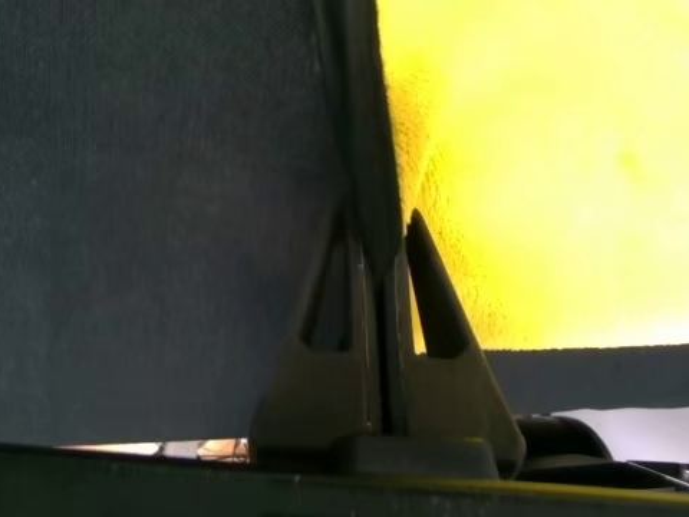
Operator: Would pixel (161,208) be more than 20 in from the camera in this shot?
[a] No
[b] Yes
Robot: [a] No
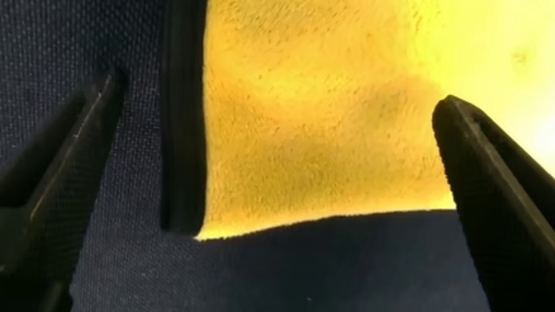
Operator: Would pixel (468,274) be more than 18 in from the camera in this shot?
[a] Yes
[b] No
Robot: [b] No
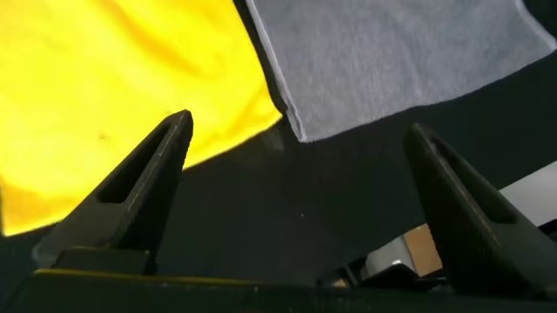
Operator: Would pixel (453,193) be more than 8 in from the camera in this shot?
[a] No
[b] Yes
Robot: [a] No
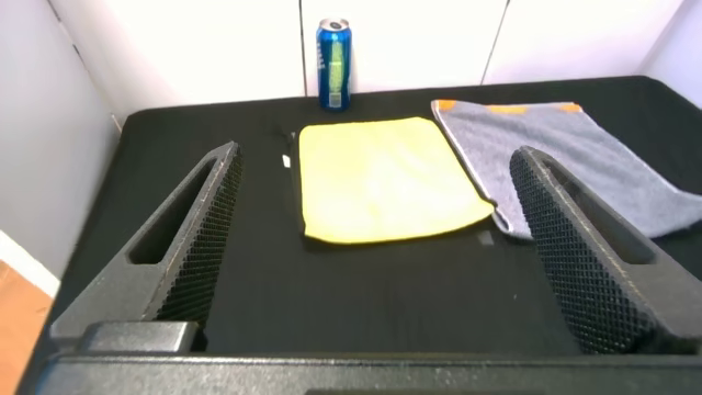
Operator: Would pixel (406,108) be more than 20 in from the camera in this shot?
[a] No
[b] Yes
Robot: [b] Yes
